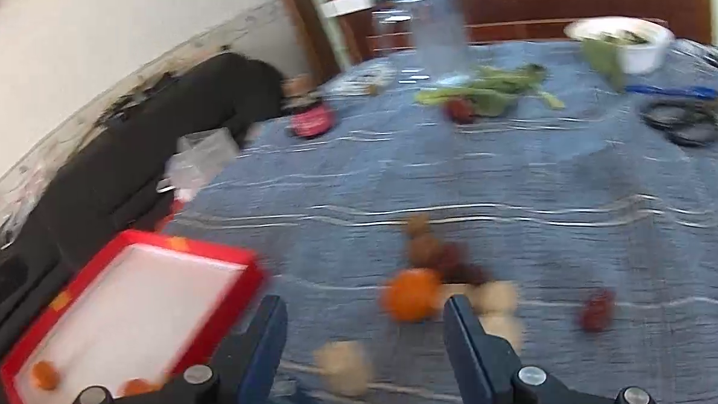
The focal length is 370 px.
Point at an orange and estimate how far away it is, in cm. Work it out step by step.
Position in the image: (408, 297)
Opposite edges: (404, 321), (415, 268)
Size in pixels = √((415 − 404)² + (321 − 268)²) = 54 px
True size ≈ 3.2 cm
Distance = focal length × true size ÷ size in pixels = 370 × 3.2 ÷ 54 = 21.9 cm
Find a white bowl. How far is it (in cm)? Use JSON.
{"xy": [636, 60], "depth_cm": 33.8}
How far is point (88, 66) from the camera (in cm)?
102.3
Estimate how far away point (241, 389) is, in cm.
7.2
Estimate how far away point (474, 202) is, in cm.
28.9
